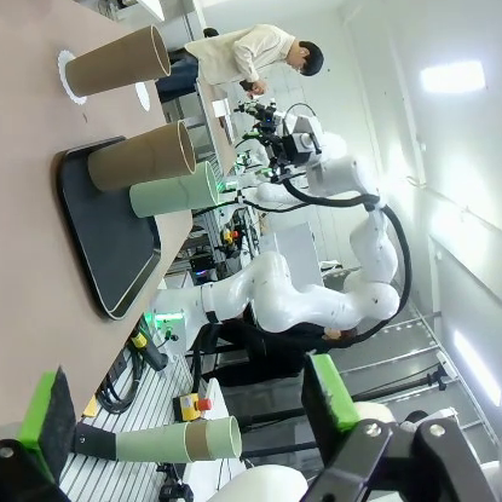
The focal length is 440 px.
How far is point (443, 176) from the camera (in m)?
3.65
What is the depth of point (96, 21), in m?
0.86
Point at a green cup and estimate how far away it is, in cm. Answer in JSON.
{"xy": [189, 192], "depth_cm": 79.3}
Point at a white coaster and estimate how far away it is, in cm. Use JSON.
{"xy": [65, 55], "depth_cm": 67.9}
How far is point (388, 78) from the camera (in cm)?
435.9
